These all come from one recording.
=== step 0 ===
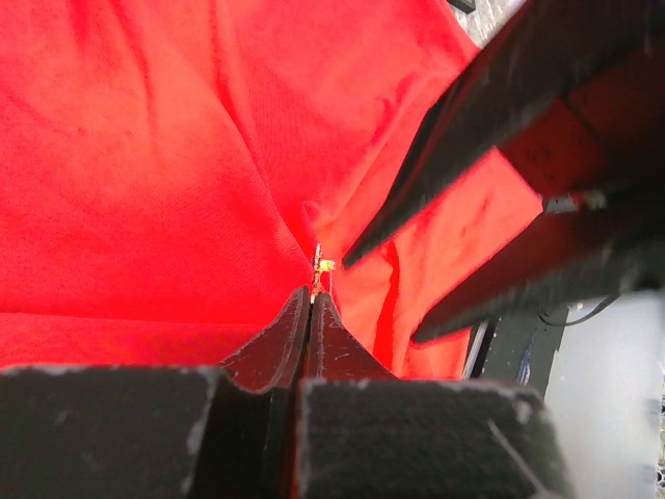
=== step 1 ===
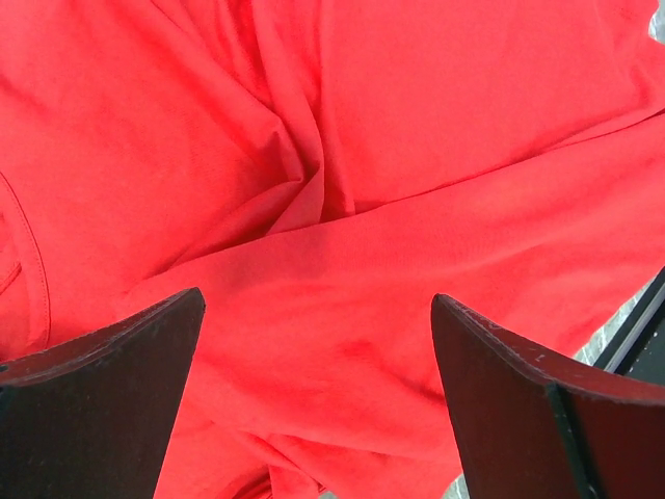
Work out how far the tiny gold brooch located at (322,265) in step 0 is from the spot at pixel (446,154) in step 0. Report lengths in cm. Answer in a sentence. Between the tiny gold brooch located at (322,265) in step 0 and the spot at pixel (446,154) in step 0, the distance is 6.6 centimetres.
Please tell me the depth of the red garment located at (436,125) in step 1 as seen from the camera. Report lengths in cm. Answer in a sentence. The red garment located at (436,125) in step 1 lies at roughly 28.4 centimetres from the camera.
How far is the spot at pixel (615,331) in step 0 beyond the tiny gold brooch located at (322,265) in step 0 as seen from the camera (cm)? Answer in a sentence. The camera's distance to the spot at pixel (615,331) in step 0 is greater than its distance to the tiny gold brooch located at (322,265) in step 0 by 46.1 centimetres.
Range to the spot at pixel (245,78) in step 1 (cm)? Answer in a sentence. The distance between the camera and the spot at pixel (245,78) in step 1 comes out to 23.8 centimetres.
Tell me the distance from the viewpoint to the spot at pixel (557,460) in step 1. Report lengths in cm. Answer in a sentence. Measured from the camera, the spot at pixel (557,460) in step 1 is 6.6 centimetres away.
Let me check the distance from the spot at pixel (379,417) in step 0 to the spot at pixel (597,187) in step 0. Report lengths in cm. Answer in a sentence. The Euclidean distance from the spot at pixel (379,417) in step 0 to the spot at pixel (597,187) in step 0 measures 13.5 centimetres.
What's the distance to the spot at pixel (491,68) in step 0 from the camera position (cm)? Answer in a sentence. From where the picture was taken, the spot at pixel (491,68) in step 0 is about 9.9 centimetres away.
